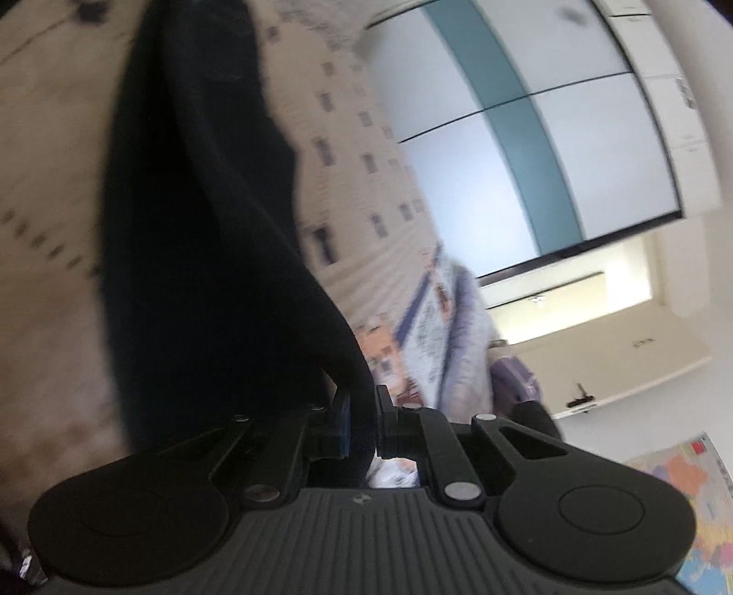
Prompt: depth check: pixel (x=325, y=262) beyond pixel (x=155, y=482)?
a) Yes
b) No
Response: a) Yes

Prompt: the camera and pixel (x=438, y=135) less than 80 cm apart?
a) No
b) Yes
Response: a) No

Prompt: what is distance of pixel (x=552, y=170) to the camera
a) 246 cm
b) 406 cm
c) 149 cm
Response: c) 149 cm

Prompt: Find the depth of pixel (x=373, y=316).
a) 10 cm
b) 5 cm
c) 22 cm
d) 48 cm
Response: d) 48 cm

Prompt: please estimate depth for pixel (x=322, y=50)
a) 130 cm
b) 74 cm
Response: b) 74 cm

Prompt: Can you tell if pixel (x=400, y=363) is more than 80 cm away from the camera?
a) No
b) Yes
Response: a) No

